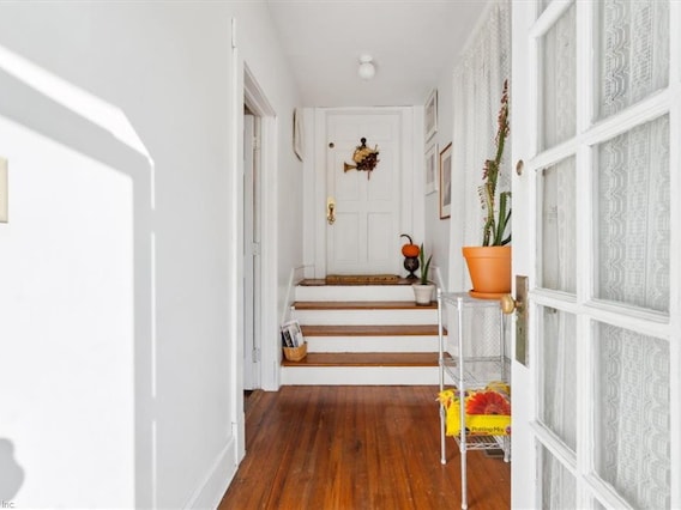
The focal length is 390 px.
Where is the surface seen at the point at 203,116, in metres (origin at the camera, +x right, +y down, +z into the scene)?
(-0.52, -0.53, 1.53)

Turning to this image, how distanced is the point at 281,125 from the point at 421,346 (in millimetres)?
2058

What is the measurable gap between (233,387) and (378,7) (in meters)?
2.44

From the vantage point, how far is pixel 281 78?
3058 millimetres

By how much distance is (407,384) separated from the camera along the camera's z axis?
113 inches

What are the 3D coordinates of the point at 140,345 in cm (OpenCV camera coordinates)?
(-54, 25, 109)

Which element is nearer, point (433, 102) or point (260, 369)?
point (260, 369)

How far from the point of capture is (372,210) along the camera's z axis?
4613 millimetres

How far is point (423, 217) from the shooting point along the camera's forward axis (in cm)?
450

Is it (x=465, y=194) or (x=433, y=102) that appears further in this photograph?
(x=433, y=102)

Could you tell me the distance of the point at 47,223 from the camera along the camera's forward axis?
0.79 meters

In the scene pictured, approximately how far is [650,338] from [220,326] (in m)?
1.52

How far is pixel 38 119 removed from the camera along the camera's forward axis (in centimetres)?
78

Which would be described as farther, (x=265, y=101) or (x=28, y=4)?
(x=265, y=101)

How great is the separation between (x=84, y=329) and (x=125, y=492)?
0.47 meters

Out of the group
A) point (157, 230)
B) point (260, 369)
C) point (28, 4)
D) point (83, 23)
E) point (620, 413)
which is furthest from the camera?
point (260, 369)

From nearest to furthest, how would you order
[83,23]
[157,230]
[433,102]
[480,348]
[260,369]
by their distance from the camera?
1. [83,23]
2. [157,230]
3. [480,348]
4. [260,369]
5. [433,102]

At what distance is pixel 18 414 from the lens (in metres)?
0.73

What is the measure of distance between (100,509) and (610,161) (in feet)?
4.30

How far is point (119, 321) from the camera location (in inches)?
39.6

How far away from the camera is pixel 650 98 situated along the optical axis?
20.9 inches

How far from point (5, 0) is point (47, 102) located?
17cm

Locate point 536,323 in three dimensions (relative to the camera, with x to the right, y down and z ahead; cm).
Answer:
(44, 15, 86)
